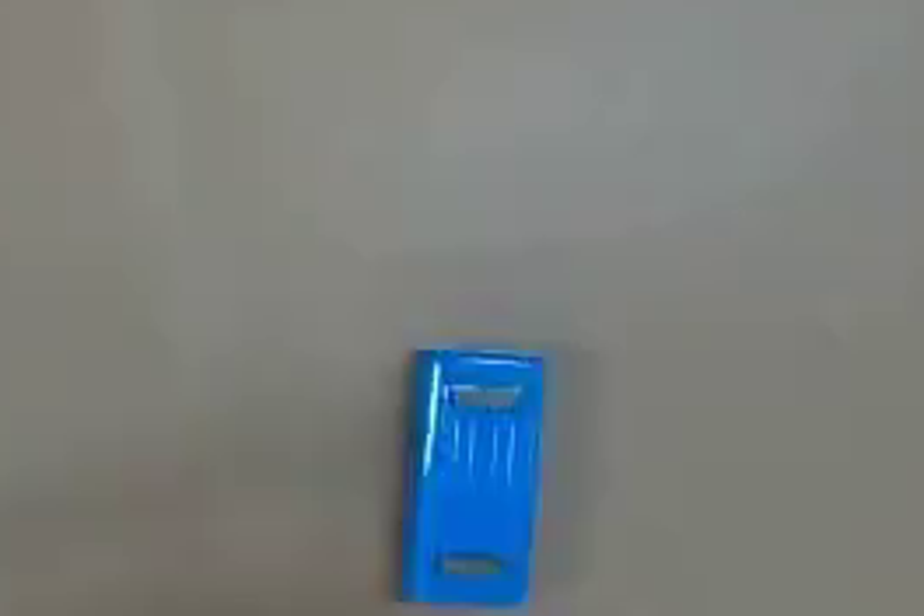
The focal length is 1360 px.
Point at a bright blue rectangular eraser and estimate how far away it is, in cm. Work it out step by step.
Position in the image: (474, 400)
Endpoints: (466, 602), (480, 351)
Size in pixels = √((480 - 466)² + (602 - 351)²) = 251 px
Actual size ≈ 10.7 cm
Distance from the camera = focal length × actual size / size in pixels = 1360 × 10.7 / 251 = 58.0 cm
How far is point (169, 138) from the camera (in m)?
0.596
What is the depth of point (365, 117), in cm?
59.3
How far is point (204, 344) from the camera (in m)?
0.602
